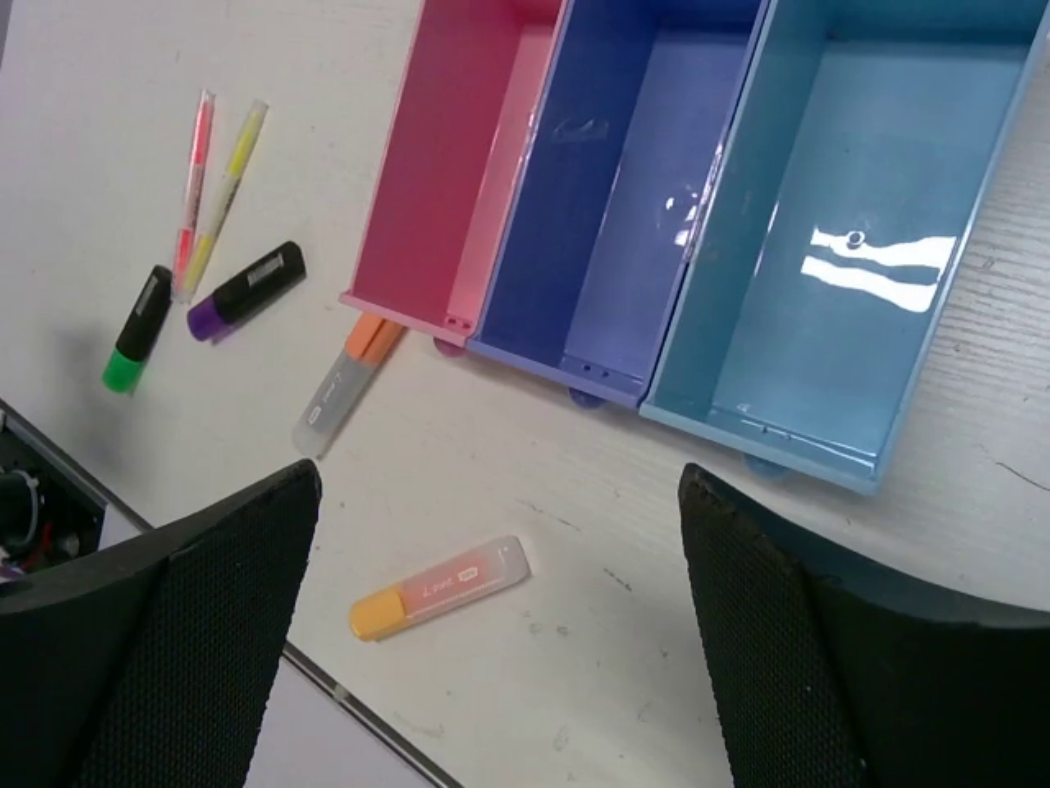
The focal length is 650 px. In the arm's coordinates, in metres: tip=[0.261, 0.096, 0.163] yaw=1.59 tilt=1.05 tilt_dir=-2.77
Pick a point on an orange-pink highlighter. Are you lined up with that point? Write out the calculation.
Orange-pink highlighter: pixel (442, 586)
Spot straight below the gripper: (689, 461)
Gap right in the picture ≈ -0.126 m
Gap up in the picture ≈ -0.067 m
Picture right, in the arm's axes = (cos(yaw), sin(yaw)) = (cos(1.59), sin(1.59)) = (-0.019, 1.000)
Picture up, in the arm's axes = (-sin(yaw), cos(yaw)) = (-1.000, -0.019)
Move = gap right · picture right + gap up · picture up = -0.126 · (-0.019, 1.000) + (-0.067) · (-1.000, -0.019) = (0.069, -0.125) m
Target = tip + move = (0.261, 0.096) + (0.069, -0.125) = (0.330, -0.029) m
Length of the move = √(0.069² + (-0.125)²) = 0.143 m
Lined up (within 0.02 m)? 0.143 ≥ 0.02, so no
